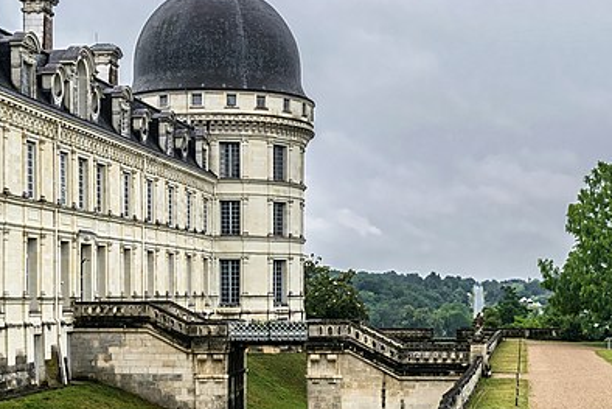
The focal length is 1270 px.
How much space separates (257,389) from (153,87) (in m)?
19.4

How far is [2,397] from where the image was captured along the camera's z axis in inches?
1397

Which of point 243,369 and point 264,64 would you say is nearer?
point 243,369

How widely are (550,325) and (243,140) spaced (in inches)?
945

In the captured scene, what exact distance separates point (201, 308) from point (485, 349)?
2134 cm

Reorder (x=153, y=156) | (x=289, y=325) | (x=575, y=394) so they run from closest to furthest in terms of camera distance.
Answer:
(x=575, y=394)
(x=289, y=325)
(x=153, y=156)

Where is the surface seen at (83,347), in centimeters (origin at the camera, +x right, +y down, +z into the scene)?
(-724, 464, 4180)

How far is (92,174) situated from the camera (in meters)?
43.9

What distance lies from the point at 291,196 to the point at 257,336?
78.1 feet

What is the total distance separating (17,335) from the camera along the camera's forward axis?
36.9 m

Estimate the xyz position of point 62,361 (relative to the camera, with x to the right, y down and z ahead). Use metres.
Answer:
(-7.66, 4.94, 40.57)

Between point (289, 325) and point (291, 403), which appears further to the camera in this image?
point (291, 403)

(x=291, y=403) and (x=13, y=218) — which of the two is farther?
(x=291, y=403)

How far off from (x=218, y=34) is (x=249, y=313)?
557 inches

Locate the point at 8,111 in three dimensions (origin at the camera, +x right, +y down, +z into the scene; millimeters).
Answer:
(-8440, -2653, 36352)

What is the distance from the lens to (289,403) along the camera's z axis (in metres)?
52.9

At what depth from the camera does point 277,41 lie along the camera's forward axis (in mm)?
65454

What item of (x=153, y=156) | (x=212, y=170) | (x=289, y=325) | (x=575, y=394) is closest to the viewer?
(x=575, y=394)

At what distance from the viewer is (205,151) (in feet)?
203

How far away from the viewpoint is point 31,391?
124 ft

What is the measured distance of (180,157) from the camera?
189 feet

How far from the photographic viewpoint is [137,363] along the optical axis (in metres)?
41.6

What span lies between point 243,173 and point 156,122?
979 cm
